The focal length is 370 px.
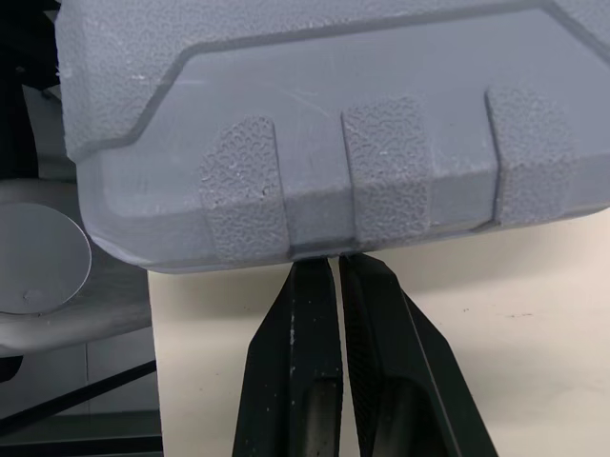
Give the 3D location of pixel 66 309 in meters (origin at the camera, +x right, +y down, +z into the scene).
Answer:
(-0.122, 0.041, 0.189)

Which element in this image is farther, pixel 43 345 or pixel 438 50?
pixel 43 345

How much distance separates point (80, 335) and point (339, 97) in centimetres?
20.0

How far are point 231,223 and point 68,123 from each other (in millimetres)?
34

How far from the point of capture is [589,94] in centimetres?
6.4

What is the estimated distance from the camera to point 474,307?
0.10 meters

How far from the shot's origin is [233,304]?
0.10m

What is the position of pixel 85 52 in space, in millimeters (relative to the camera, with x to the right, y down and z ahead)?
(-39, -31, 65)

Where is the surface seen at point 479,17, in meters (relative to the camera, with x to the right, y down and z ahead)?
(0.032, -0.039, 0.066)

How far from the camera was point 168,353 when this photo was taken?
10.3 cm

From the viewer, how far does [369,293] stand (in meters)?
0.07

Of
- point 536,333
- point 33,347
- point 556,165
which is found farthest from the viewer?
point 33,347

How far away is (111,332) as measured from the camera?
21.1 centimetres

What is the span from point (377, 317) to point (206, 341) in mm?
55

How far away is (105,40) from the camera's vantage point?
65 millimetres

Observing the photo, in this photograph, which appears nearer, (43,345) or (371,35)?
(371,35)

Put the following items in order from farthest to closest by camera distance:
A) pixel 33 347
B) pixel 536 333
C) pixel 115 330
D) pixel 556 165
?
pixel 115 330
pixel 33 347
pixel 536 333
pixel 556 165

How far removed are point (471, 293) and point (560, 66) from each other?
57 millimetres

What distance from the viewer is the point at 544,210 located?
0.07 m

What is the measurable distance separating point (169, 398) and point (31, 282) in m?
0.12

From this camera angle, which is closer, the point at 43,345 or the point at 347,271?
the point at 347,271

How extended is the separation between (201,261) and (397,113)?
44 mm

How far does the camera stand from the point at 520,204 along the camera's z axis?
69 millimetres
